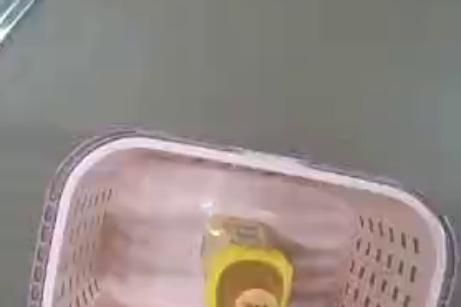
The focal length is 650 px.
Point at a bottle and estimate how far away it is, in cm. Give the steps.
Position in the image: (247, 269)
Edges: (206, 271), (292, 271)
Apparent size = 292 − 206 = 86 px
Physical size ≈ 6.2 cm
Distance from the camera = focal length × physical size / apparent size = 650 × 6.2 / 86 = 46.9 cm
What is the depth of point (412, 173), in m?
0.627
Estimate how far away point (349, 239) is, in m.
0.628
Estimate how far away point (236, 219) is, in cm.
61.7
